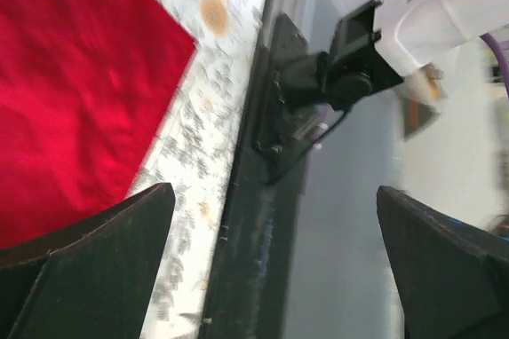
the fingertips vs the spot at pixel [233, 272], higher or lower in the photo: higher
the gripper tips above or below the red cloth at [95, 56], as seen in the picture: below
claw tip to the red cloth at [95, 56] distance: 17.4 centimetres
